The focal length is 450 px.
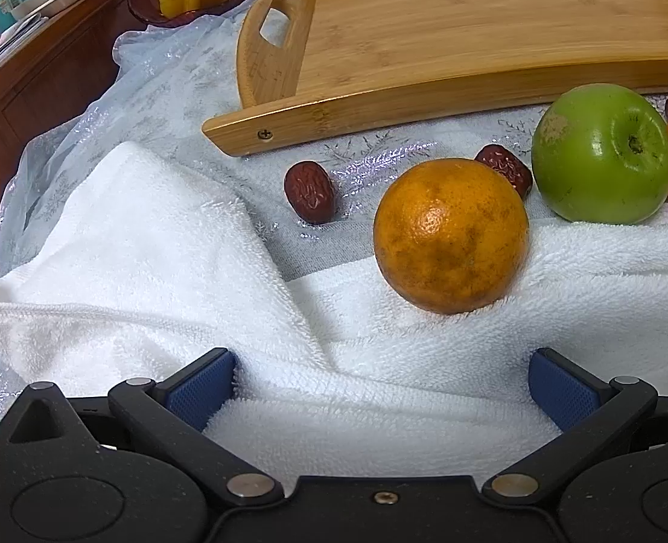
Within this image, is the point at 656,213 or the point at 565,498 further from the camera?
the point at 656,213

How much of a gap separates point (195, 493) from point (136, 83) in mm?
424

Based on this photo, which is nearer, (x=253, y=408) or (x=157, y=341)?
(x=253, y=408)

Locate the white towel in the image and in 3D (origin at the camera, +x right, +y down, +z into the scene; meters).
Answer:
[159,258], at (-0.074, -0.005, 0.180)

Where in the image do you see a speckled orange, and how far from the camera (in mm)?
(450, 234), 129 mm

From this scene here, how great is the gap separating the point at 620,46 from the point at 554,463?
0.860ft

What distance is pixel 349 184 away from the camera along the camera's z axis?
0.21m

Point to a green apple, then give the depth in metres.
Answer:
[603, 153], 0.130 metres

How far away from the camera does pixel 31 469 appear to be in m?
0.06

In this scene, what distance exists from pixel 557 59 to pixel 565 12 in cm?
11.1

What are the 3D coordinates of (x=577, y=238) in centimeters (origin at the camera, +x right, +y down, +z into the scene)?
(8.6, -1.1, 14.3)

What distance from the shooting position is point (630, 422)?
0.231 feet

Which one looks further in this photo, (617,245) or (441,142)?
(441,142)

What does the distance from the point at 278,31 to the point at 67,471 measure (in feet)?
1.10

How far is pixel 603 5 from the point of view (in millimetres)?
245

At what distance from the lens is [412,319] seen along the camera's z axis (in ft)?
0.49

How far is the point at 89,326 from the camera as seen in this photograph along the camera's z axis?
0.17 metres

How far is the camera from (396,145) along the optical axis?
212 millimetres

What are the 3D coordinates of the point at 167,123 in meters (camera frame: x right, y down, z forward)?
(-0.124, -0.106, 0.302)

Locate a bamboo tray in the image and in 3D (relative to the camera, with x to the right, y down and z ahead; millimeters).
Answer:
(507, 16), at (116, -175, 256)

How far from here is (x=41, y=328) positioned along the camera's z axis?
0.17 metres
